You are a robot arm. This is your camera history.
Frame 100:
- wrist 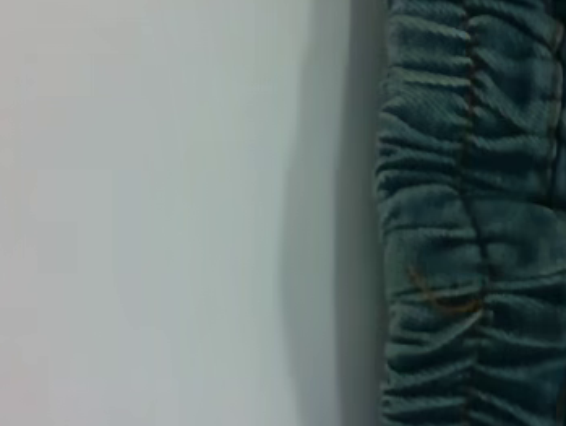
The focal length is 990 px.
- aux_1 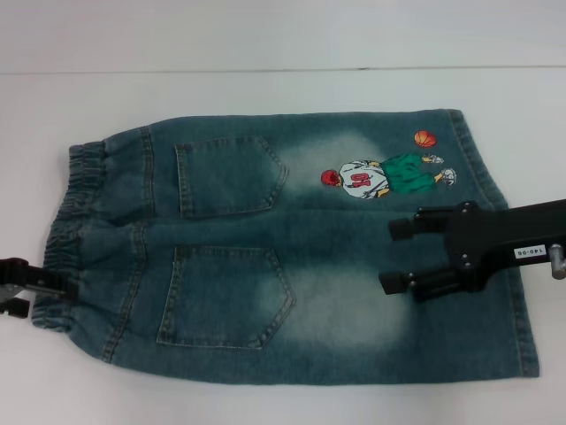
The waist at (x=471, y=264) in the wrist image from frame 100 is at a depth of 201 millimeters.
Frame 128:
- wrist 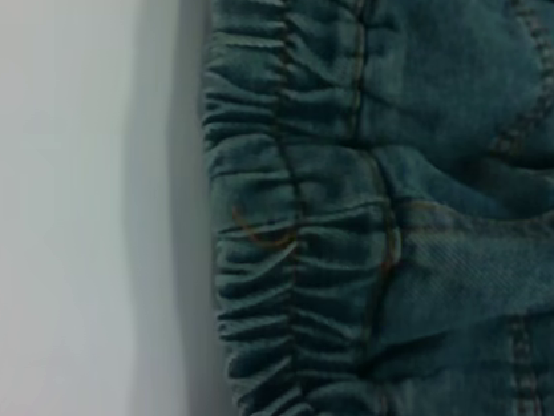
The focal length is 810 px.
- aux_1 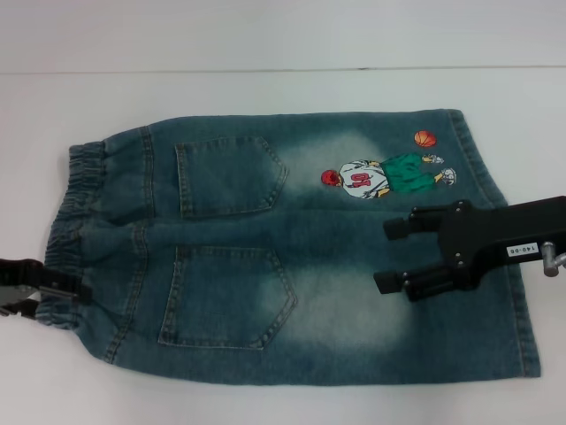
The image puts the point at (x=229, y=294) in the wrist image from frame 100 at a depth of 192 millimeters.
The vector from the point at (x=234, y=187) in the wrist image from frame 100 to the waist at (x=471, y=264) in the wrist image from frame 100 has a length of 51 millimeters.
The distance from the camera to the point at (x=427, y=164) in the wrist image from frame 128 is 220 millimeters.
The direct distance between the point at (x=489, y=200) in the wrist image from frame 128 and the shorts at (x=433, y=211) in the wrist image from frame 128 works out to 30 millimeters.
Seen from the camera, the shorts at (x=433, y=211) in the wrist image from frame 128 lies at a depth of 207 millimeters.
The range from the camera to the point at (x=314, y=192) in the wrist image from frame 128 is 197 millimeters.
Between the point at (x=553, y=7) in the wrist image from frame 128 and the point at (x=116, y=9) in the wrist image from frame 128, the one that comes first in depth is the point at (x=116, y=9) in the wrist image from frame 128.
